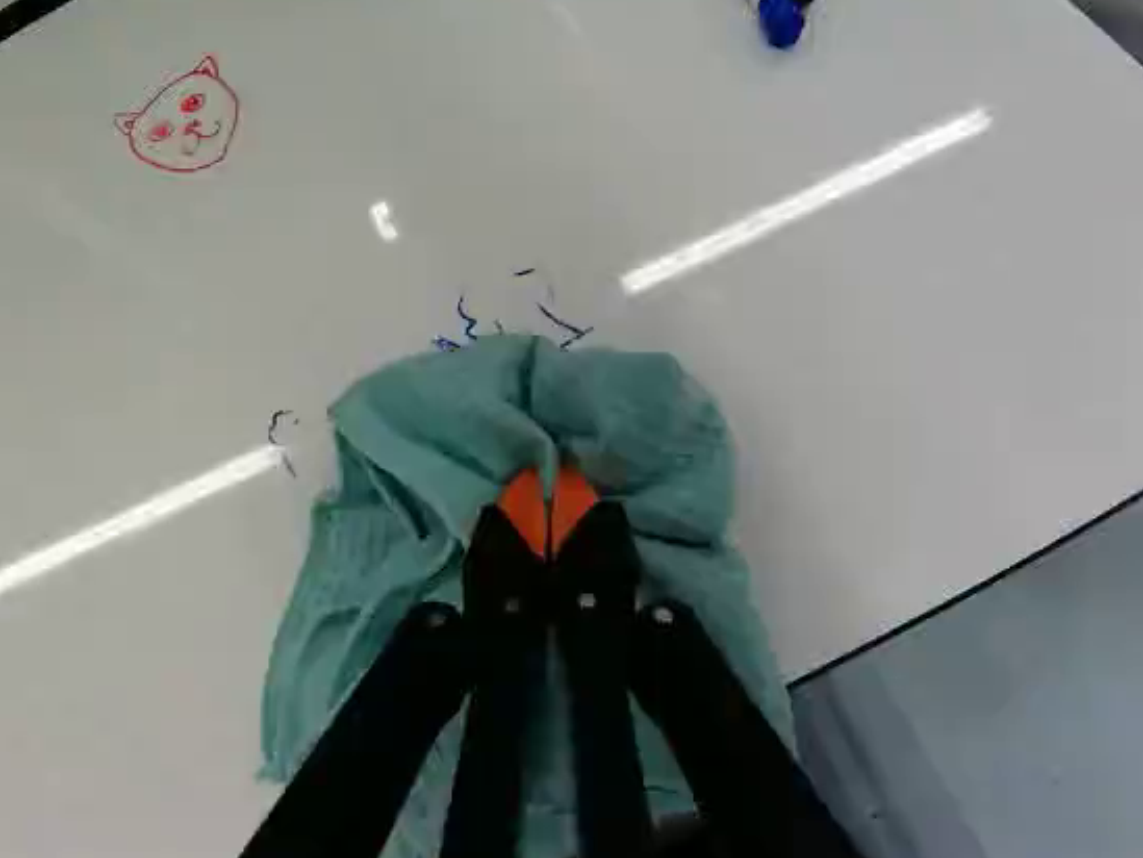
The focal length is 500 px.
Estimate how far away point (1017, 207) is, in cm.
22.6
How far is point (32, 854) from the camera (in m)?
0.202
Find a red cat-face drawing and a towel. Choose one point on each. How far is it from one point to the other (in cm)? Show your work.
Red cat-face drawing: at (182, 130), depth ~ 30.7 cm
Towel: at (436, 427), depth ~ 19.3 cm
Gap across the image ~ 26.0 cm
Depth gap = 30.7 - 19.3 = 11.4 cm
Total distance = sqrt(gap across the image**2 + depth gap**2) = sqrt(26.0**2 + 11.4**2) = 28.4 cm
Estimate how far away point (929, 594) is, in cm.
19.2
